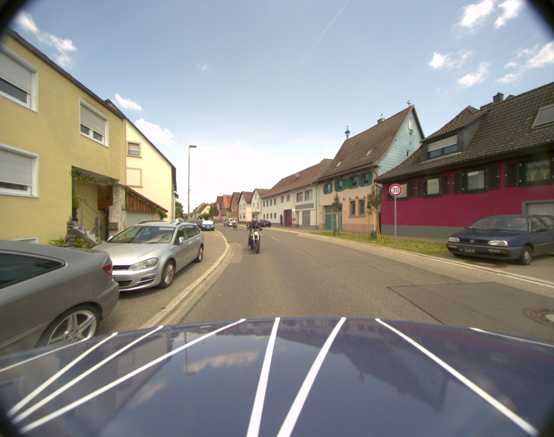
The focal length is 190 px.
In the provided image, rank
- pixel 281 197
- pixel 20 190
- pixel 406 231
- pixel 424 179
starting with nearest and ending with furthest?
1. pixel 20 190
2. pixel 424 179
3. pixel 406 231
4. pixel 281 197

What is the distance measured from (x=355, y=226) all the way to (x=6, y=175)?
20.3 metres

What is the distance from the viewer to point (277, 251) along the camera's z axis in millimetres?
10078

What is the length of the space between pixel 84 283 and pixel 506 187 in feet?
50.5

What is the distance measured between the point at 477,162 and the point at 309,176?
20676 mm

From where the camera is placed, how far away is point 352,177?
63.5 feet

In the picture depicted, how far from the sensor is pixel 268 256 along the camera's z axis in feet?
28.8

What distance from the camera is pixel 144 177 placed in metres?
19.1

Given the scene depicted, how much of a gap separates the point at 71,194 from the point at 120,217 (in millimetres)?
2749

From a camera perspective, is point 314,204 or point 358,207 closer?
point 358,207

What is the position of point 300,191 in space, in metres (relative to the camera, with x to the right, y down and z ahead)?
(3.28, -4.28, 28.96)

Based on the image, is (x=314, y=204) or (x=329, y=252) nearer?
(x=329, y=252)

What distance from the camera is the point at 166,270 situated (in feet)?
14.4

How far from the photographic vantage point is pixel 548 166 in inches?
332

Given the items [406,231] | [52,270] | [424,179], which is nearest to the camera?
[52,270]

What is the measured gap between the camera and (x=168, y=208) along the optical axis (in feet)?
66.0

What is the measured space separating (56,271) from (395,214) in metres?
17.2

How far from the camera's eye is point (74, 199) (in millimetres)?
7595

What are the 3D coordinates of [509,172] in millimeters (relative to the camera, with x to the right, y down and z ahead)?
(11177, -2346, 9391)

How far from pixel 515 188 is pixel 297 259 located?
1102 cm

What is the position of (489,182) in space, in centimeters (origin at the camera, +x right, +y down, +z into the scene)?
(1088, -196, 999)

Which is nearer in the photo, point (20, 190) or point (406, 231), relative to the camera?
point (20, 190)

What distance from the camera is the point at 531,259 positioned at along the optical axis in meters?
5.61
